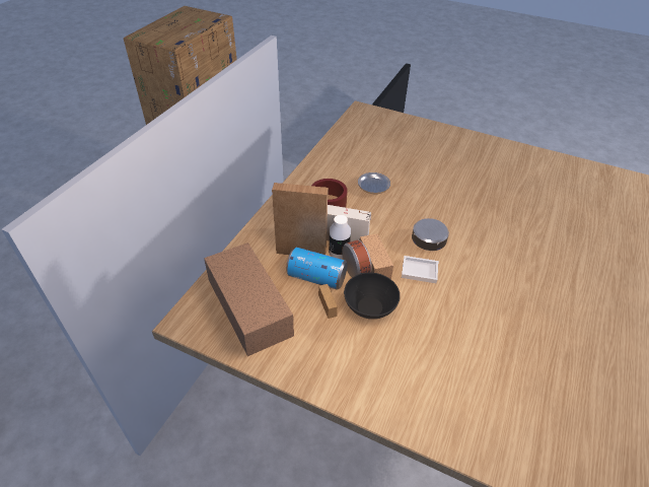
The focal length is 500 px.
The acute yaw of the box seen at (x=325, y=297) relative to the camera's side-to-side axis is 72 degrees.
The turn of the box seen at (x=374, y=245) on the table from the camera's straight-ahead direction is 17 degrees.
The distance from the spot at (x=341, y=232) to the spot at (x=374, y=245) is 0.085 m.
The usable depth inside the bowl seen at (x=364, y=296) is 0.045 m.
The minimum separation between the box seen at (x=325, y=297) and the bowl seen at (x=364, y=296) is 0.020 m.
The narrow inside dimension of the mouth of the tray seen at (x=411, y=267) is 0.050 m.
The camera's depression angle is 45 degrees.
